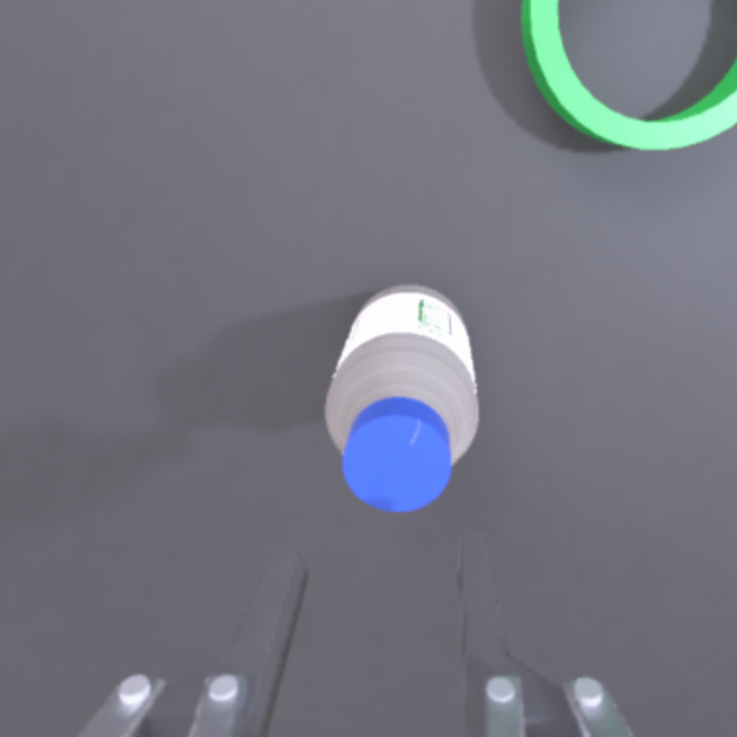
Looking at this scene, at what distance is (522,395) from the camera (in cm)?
29.1

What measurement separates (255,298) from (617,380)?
0.526 feet

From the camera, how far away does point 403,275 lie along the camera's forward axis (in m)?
0.277

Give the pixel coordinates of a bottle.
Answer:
(403, 397)

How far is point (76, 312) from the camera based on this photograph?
296mm

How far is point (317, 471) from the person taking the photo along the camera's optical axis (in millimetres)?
313

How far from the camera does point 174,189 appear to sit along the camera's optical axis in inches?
10.76

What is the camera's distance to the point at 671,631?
12.94 inches

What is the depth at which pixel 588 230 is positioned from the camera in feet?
0.862

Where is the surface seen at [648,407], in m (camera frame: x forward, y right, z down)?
(0.287, 0.125, 0.017)

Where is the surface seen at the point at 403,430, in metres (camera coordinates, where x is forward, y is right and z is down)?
(0.181, 0.010, 0.017)

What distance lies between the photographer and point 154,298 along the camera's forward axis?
290 millimetres
